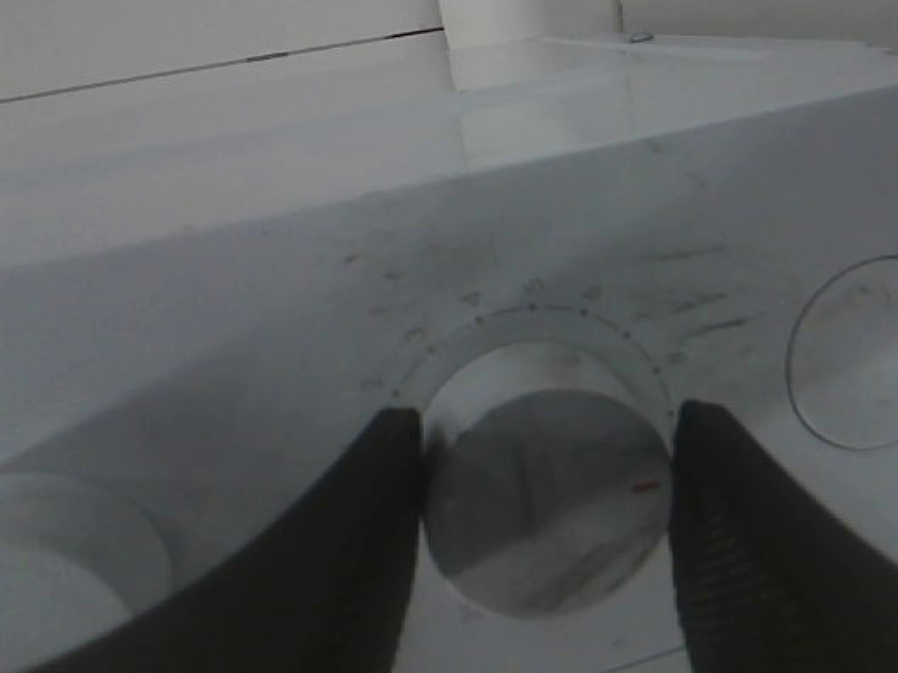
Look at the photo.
Measure the sideways offset of the flat round button from the jaws. Answer: 5.9cm to the right
Robot, how far up or down in your own frame do you need to shift to line up with the flat round button? Answer: 0.1cm up
How far is the flat round button in front of your fingers, counting only the gripper's forward direction? Answer: 3.0cm
